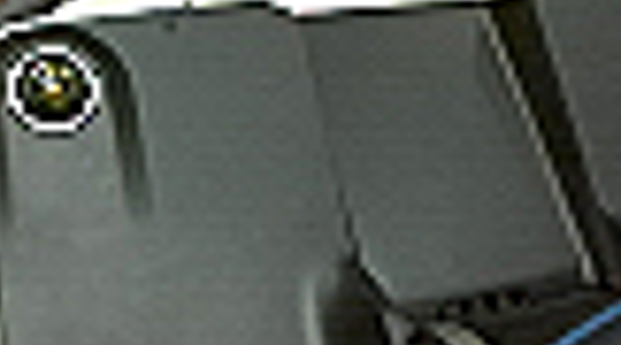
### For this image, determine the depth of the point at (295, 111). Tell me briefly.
The point at (295, 111) appears at a camera distance of 47.1 cm.

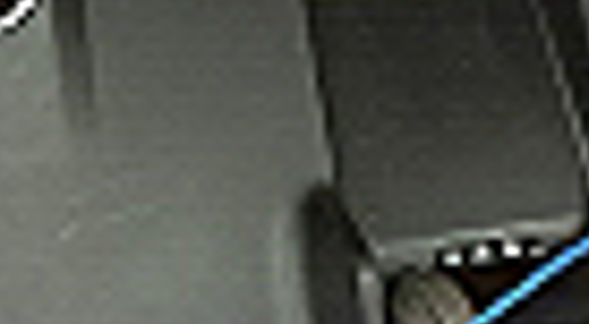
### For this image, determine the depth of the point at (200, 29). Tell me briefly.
The point at (200, 29) appears at a camera distance of 45.1 cm.

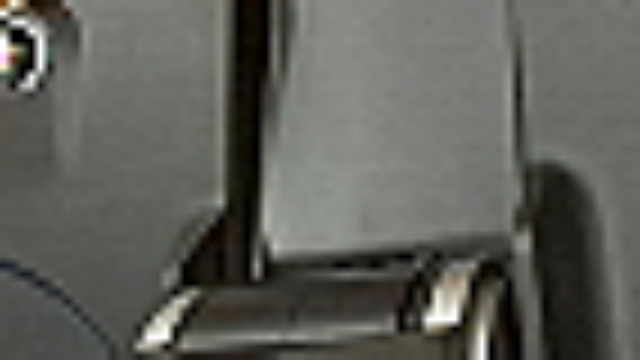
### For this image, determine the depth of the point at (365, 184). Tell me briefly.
The point at (365, 184) appears at a camera distance of 50.7 cm.

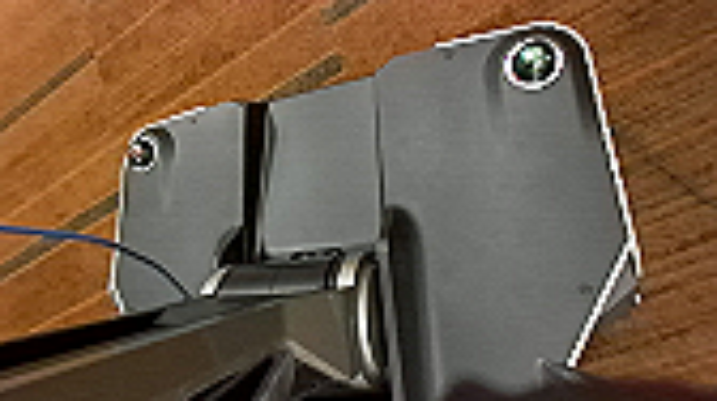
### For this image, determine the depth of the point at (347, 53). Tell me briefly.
The point at (347, 53) appears at a camera distance of 77.8 cm.

